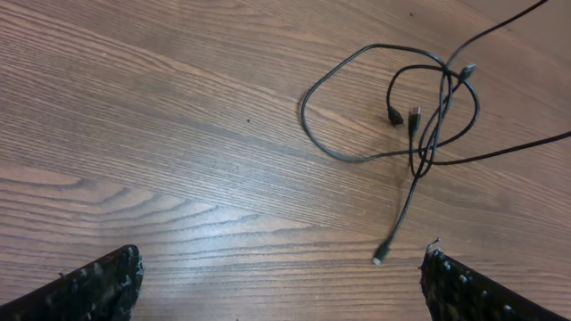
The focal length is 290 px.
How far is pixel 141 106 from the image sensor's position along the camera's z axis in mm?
319

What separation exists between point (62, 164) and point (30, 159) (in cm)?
2.6

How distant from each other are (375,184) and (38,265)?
0.38 m

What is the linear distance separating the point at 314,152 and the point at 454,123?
29.4 centimetres

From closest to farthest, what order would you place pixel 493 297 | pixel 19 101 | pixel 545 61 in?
pixel 493 297 < pixel 19 101 < pixel 545 61

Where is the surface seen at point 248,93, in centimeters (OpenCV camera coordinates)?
(-4.9, -8.8, 37.3)

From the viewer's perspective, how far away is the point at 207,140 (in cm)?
33.7

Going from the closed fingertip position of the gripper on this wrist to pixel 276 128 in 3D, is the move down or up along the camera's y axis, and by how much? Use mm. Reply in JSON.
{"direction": "up", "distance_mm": 76}

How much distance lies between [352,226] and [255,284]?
146 millimetres

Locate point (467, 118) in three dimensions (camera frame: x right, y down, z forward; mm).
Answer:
(336, -80, 531)

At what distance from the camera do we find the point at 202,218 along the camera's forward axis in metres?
0.31

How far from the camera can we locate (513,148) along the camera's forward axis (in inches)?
21.38

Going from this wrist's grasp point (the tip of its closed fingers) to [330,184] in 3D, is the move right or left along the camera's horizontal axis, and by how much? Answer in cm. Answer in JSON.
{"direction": "right", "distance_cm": 5.9}

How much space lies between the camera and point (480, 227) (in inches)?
18.43

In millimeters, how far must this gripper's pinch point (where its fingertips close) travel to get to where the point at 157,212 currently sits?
242

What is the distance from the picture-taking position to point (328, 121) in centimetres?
41.0

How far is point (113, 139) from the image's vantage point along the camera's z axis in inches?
11.83

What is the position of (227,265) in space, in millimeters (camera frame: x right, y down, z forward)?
(-63, 111, 309)

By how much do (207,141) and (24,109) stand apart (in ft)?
0.57

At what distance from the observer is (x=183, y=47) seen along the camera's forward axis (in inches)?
14.04

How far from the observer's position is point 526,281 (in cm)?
47.6

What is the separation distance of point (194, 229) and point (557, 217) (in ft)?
2.19

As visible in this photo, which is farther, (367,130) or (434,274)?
(367,130)

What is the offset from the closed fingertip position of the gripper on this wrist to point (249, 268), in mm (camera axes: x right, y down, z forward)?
(-39, 84, 222)

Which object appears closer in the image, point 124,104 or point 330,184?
point 124,104

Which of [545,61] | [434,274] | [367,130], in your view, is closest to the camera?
[434,274]

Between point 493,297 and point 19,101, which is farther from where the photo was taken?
point 19,101
